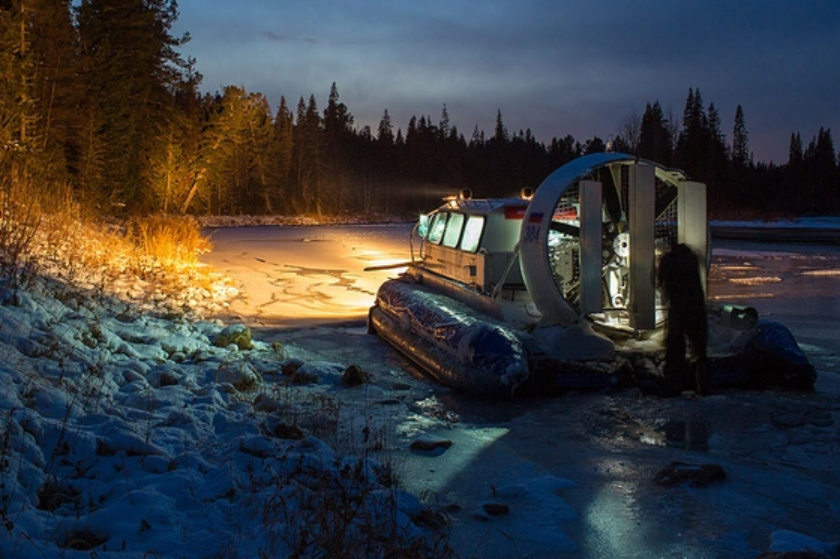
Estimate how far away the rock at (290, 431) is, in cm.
569.5
